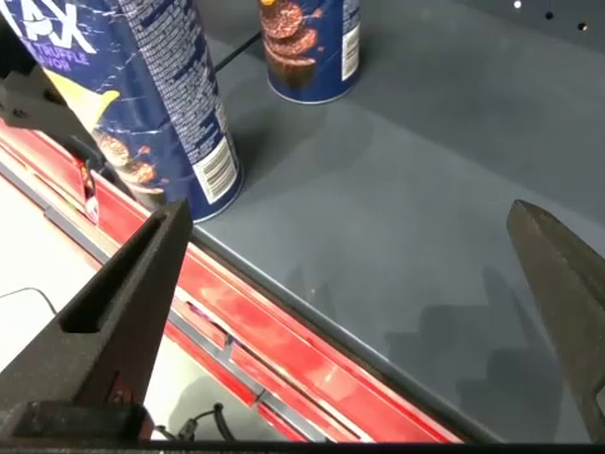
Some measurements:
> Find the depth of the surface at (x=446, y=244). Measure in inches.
8.7 inches
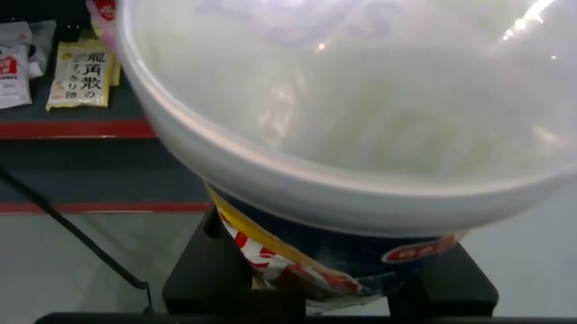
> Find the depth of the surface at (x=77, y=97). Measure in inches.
26.3 inches
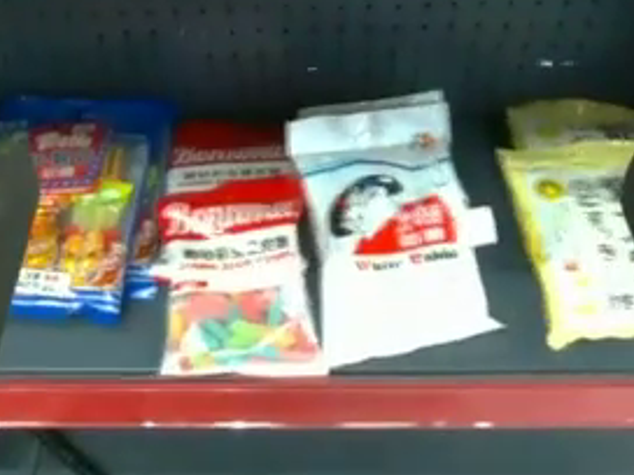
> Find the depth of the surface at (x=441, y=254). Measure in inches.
24.4 inches
